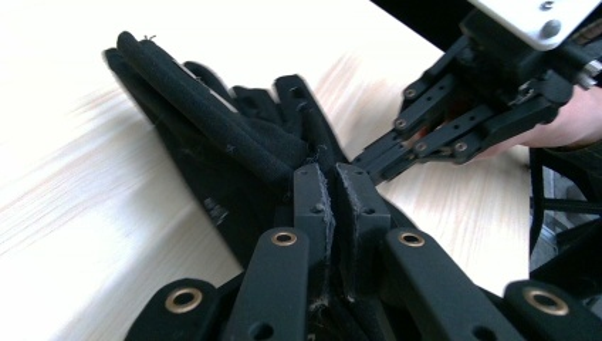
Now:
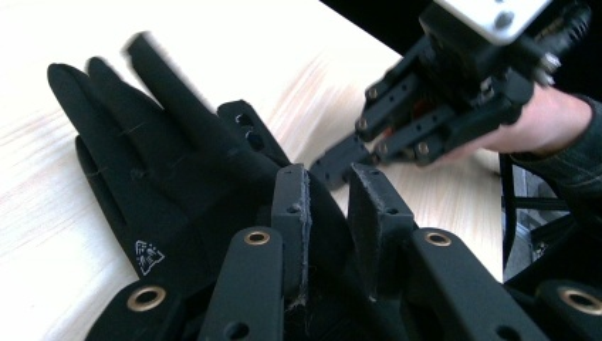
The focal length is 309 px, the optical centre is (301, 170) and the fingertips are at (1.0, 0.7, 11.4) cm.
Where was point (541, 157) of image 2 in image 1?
[572, 149]
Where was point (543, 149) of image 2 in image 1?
[575, 144]
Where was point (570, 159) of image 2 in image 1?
[601, 152]
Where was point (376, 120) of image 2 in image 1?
[414, 119]
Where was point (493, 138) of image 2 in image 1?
[529, 136]
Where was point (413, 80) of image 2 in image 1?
[451, 80]
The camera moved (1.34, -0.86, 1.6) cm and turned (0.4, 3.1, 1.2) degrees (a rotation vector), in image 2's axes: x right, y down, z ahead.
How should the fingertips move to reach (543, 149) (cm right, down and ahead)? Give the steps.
Same point in image 1: (575, 144)
Lens distortion: small
Without the rotation = (575, 144) rotated by (-0.4, -3.1, -1.2) degrees = (546, 142)
Parallax in y = 142 - 149 = -7 px, too small to triangulate
Depth ≈ 25.8 cm
Right of the camera ≈ 20.4 cm
Down from the camera ≈ -1.8 cm
From the fingertips = (right, down, depth) - fingertips = (20.4, -1.8, 25.8) - (1.0, 0.7, 11.4) = (19.4, -2.5, 14.4) cm
Between the fingers? no
